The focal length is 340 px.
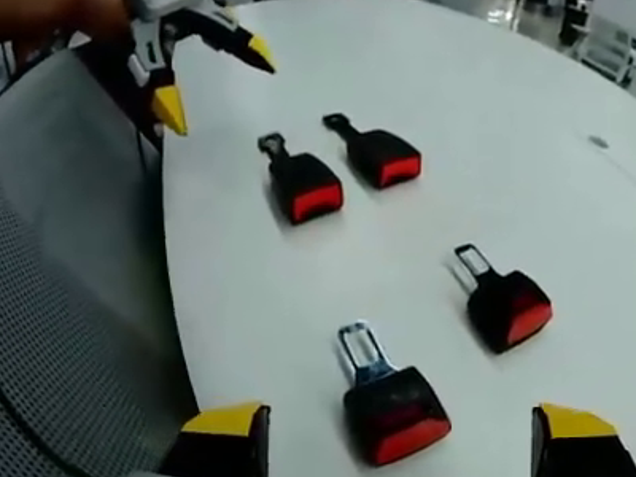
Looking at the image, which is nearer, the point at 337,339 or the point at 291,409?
the point at 291,409

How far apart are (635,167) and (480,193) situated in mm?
352

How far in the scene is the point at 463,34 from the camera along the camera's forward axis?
84.2cm

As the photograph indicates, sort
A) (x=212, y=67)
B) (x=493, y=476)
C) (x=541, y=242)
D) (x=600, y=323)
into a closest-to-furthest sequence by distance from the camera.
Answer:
1. (x=493, y=476)
2. (x=600, y=323)
3. (x=541, y=242)
4. (x=212, y=67)

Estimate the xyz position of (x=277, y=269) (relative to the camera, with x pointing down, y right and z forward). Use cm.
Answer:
(2.4, -3.3, 26.7)

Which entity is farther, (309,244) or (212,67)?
(212,67)

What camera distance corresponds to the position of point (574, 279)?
236mm

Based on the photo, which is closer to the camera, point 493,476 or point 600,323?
point 493,476

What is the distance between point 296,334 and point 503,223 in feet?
0.70

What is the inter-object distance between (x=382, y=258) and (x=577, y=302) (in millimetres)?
176

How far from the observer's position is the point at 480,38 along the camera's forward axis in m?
0.82

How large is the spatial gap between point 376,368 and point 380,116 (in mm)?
338

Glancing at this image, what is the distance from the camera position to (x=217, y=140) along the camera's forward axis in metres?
0.41

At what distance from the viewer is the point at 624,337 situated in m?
0.19

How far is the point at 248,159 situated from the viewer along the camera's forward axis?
37.3 cm

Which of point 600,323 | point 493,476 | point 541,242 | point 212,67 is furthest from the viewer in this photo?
point 212,67

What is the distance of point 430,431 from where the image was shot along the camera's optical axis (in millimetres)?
155

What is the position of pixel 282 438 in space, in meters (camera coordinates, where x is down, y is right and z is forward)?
(0.120, -0.027, 0.180)

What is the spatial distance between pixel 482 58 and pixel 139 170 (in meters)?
0.76

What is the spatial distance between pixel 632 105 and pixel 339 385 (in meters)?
1.01

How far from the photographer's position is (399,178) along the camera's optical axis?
1.054 ft

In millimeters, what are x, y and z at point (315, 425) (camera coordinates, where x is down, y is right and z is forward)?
(113, -6, 184)

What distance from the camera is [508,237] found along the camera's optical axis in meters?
0.27
